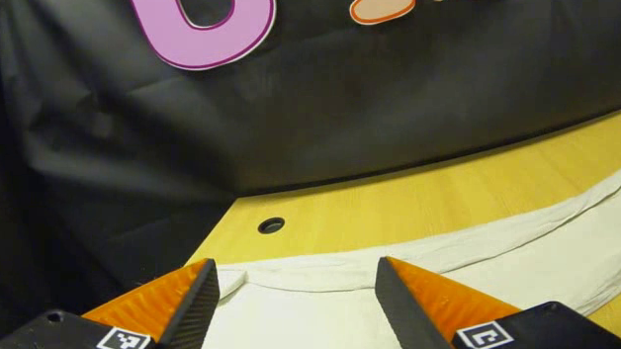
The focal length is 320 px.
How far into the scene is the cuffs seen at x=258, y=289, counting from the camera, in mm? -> 427
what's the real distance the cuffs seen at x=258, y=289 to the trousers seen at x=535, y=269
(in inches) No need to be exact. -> 14
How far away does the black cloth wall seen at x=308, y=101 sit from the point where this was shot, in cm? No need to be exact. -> 52
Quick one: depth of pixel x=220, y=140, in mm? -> 590
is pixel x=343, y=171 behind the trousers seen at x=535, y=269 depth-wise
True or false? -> true
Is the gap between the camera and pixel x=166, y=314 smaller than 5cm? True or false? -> false
